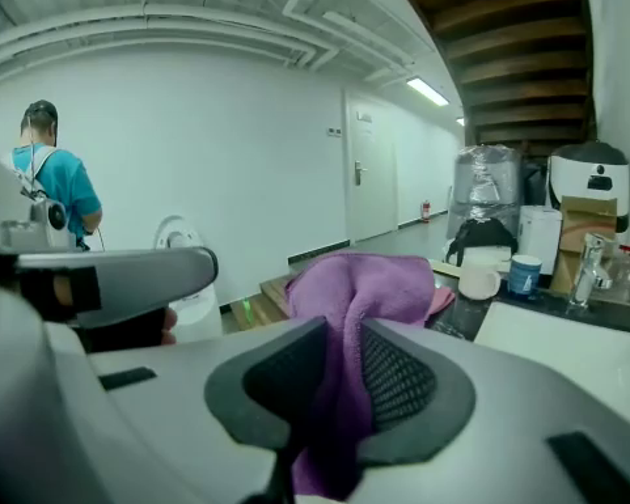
point [309, 236] depth from viewpoint (m):
2.29
distance camera to point [304, 195] (m):
2.13
larger camera distance point [366, 165] or point [291, 210]:
point [366, 165]
depth reading for point [186, 219] (m):
1.57
sensor-to-point [515, 109] distance (m):
1.00
